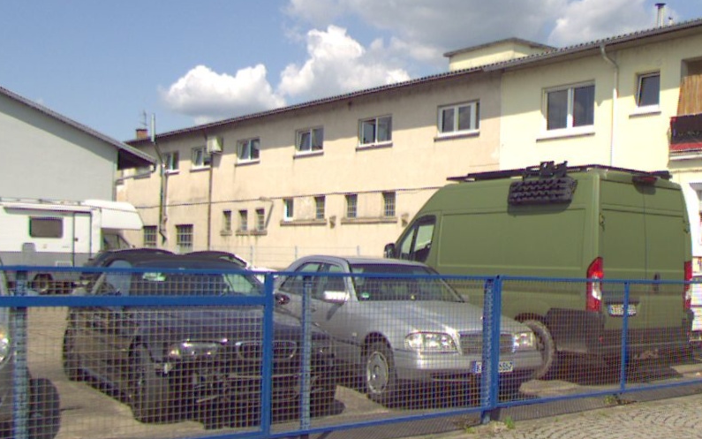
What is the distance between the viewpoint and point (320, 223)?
1338 inches

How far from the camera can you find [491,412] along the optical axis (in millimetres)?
7498

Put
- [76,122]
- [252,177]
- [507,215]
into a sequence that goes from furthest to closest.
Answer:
[252,177] > [76,122] > [507,215]

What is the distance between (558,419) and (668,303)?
3519 millimetres

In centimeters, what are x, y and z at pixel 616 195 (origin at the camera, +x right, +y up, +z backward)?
(316, 27, -1028)

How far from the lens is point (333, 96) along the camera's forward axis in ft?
107

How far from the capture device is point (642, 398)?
908 cm

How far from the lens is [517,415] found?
7961mm

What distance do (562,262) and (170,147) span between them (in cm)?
3620

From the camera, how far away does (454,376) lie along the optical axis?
23.8 ft

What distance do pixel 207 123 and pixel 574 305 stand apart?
31771 mm

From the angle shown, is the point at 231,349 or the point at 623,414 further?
the point at 623,414

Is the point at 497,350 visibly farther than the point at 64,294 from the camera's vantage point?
Yes

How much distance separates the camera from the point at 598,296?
380 inches

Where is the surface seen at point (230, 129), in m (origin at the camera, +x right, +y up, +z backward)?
(-5.32, 3.84, -39.81)

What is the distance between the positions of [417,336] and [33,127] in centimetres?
2877

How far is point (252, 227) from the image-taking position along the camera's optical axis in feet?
124

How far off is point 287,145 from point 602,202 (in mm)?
26822

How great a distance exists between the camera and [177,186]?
43.7 metres

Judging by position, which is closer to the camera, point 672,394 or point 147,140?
point 672,394

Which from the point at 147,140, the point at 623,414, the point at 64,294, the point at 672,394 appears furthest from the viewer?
the point at 147,140

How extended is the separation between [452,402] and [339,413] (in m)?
1.53

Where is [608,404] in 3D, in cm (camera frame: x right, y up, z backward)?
(263, -180, -869)
